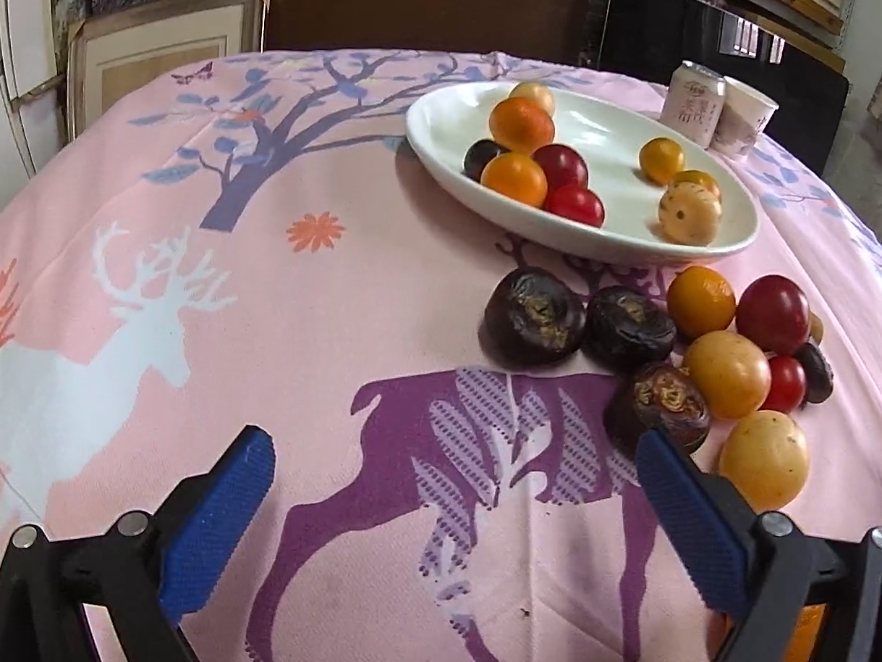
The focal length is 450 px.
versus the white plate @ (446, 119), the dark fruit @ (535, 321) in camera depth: closer
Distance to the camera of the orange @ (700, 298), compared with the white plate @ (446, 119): closer.
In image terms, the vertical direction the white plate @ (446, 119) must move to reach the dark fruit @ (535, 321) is down.
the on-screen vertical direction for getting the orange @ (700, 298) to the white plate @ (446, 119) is up
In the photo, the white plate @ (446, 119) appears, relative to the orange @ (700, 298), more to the left.
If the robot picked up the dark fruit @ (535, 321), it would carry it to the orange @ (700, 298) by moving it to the right in the frame.
